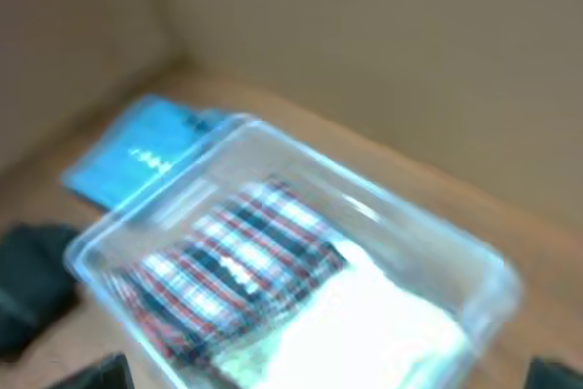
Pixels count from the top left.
### width of the plaid garment near 204,291?
22.0 cm.

### How far does the plaid garment near 204,291 sit from the white garment near 335,373?
16.2 cm.

